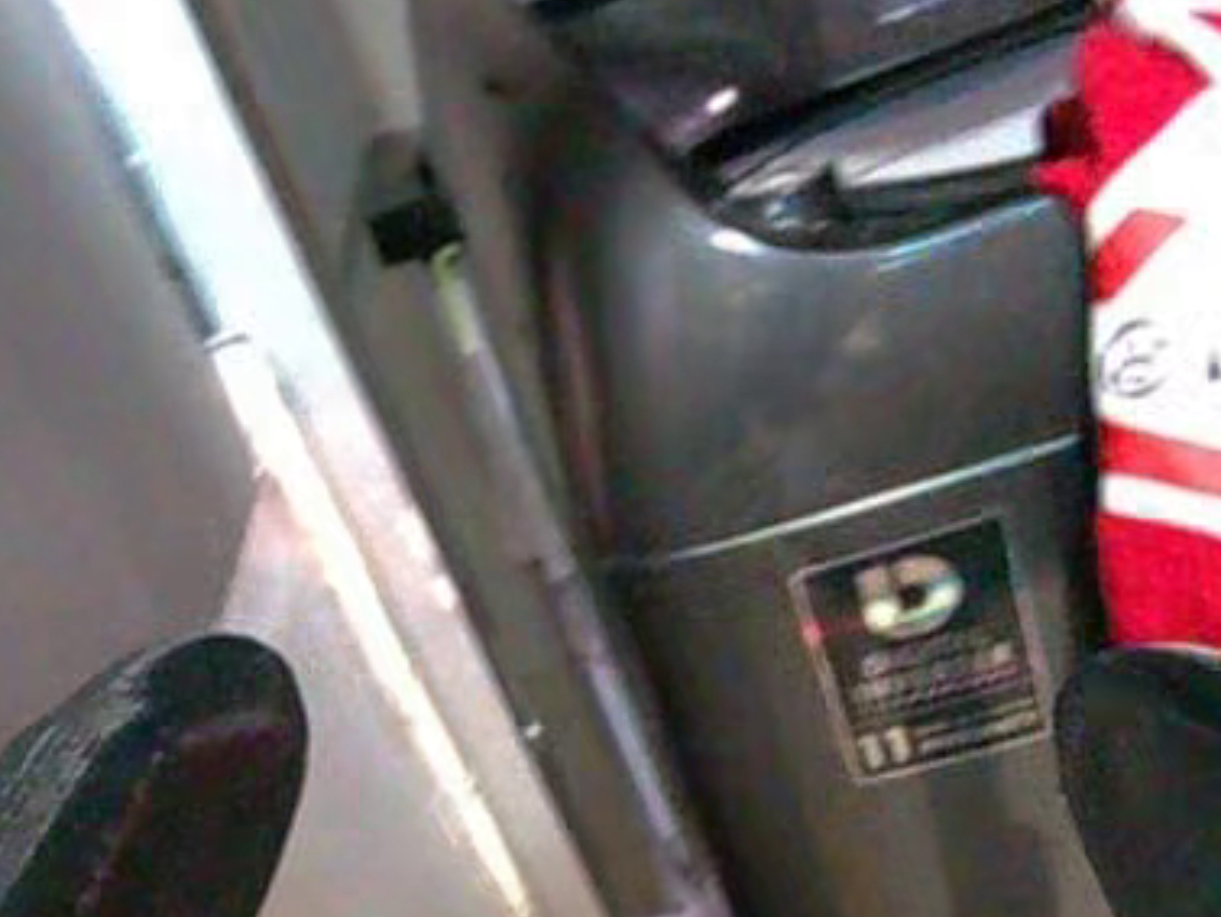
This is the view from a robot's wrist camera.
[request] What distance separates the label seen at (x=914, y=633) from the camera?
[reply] ~33.5cm
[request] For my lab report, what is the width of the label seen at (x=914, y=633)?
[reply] ~5.3cm
